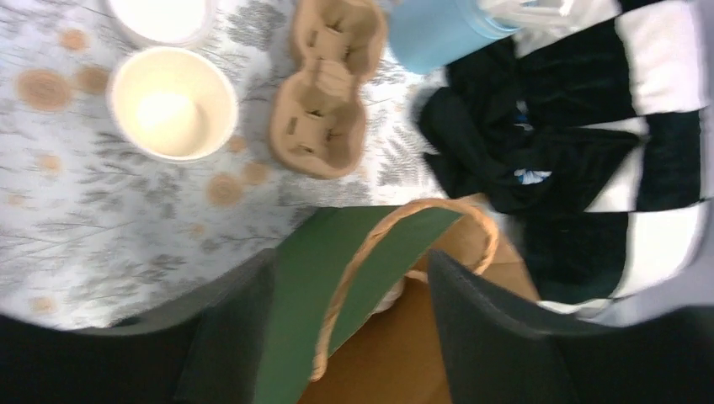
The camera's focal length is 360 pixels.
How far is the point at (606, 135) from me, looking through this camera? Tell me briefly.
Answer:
Along the camera's viewing axis, the point at (606, 135) is 504 mm out.
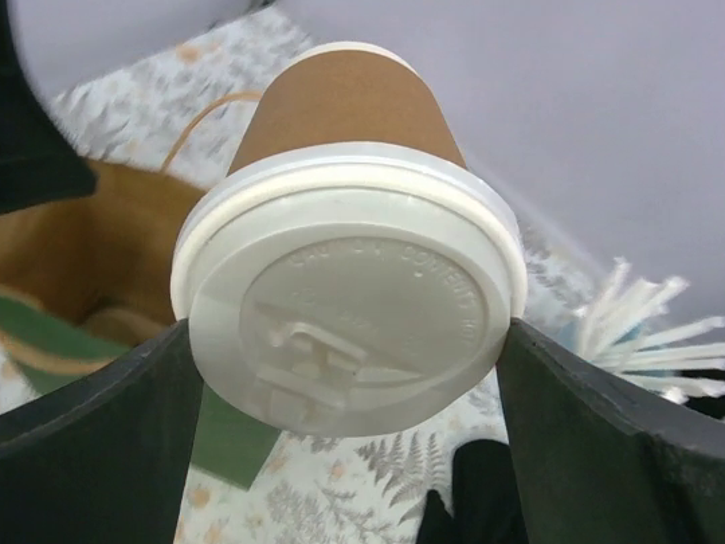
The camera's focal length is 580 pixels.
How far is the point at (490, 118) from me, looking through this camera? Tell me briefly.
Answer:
Along the camera's viewing axis, the point at (490, 118) is 789 mm out.
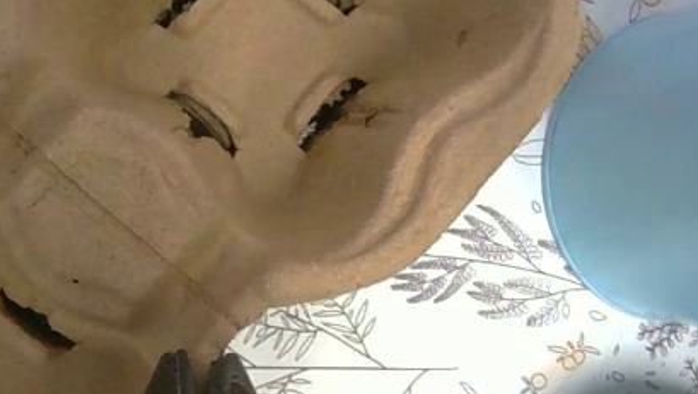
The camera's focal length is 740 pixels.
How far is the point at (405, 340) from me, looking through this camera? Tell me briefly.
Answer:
Along the camera's viewing axis, the point at (405, 340) is 245 mm out.
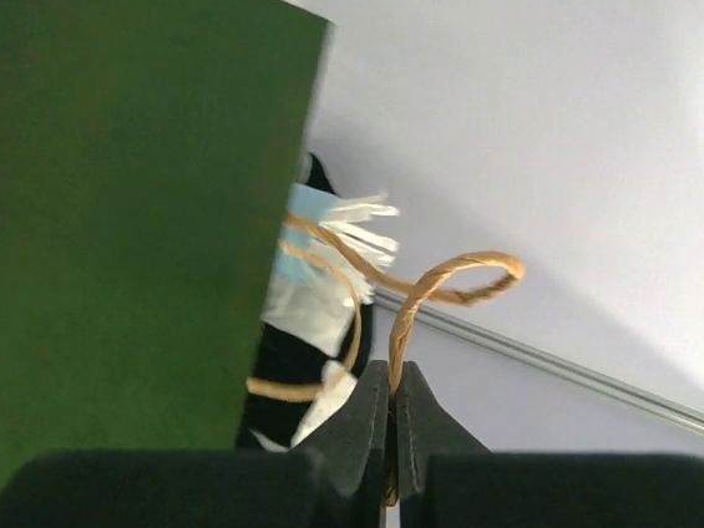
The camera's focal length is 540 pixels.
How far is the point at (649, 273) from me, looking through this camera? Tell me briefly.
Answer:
Along the camera's viewing axis, the point at (649, 273) is 637 mm out.
